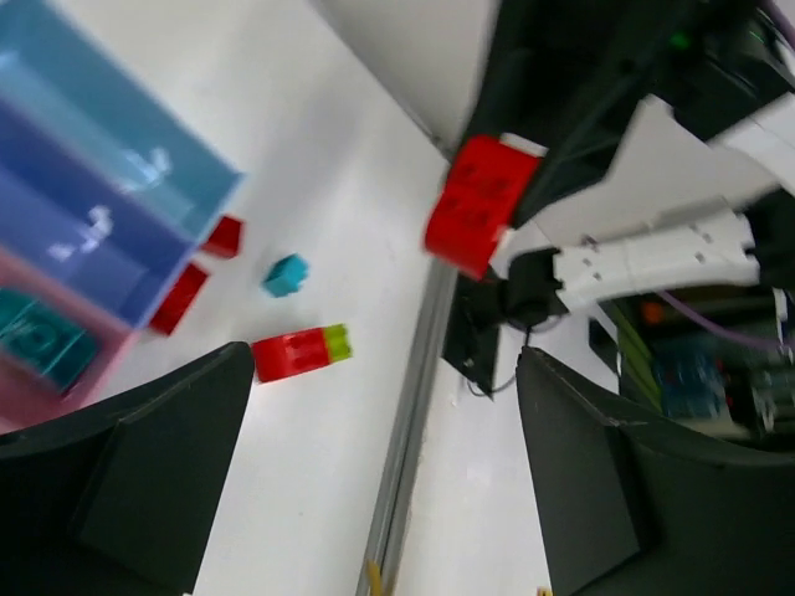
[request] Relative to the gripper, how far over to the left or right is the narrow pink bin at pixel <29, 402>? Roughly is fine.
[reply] left: 22 cm
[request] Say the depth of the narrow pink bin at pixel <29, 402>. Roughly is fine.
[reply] ~30 cm
